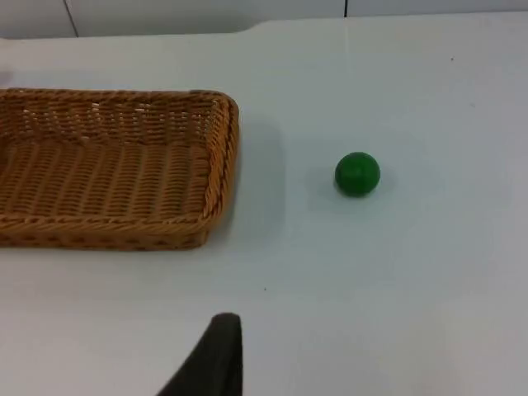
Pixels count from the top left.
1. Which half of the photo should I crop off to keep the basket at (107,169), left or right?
right
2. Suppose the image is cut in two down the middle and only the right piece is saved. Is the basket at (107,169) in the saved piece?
no
